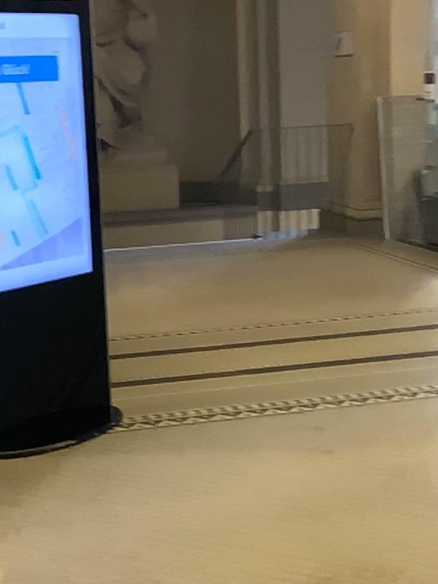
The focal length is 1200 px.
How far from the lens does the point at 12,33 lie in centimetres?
479

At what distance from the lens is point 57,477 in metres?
4.53

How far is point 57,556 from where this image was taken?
380 cm

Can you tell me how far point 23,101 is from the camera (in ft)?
16.0
